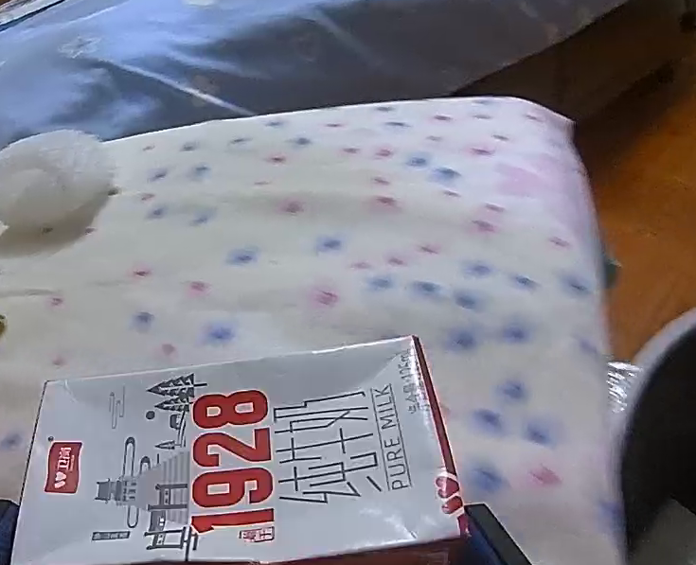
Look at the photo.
Tell which is farther away: the point at (165, 342) or the point at (345, 181).
A. the point at (165, 342) B. the point at (345, 181)
B. the point at (345, 181)
Camera-to-point at (666, 47) range?
A. 30.3 inches B. 52.4 inches
B. 52.4 inches
The point at (71, 334) is how far from the point at (314, 256)?
A. 2.3 inches B. 7.0 inches C. 4.0 inches D. 12.3 inches
C. 4.0 inches
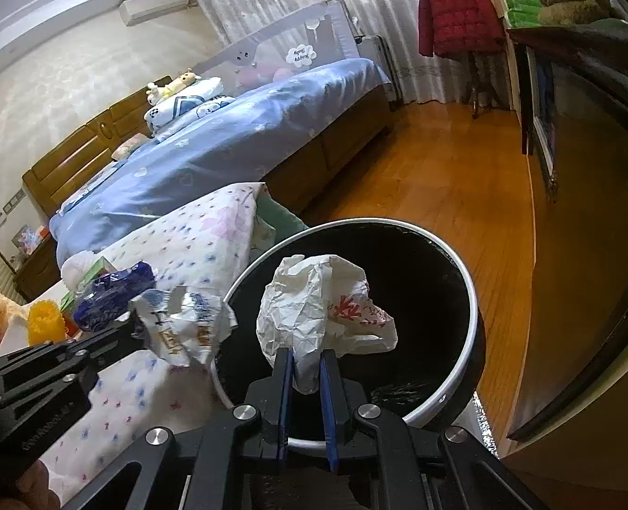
Tell which is farther away: the point at (76, 155) or the point at (193, 379).
A. the point at (76, 155) B. the point at (193, 379)
A. the point at (76, 155)
Camera-to-point at (314, 454) range?
A. 2.0 inches B. 3.0 inches C. 6.8 inches D. 4.5 inches
D. 4.5 inches
The point at (314, 454) is how far from the point at (342, 447)?
A. 2.9 inches B. 4.3 inches
A. 2.9 inches
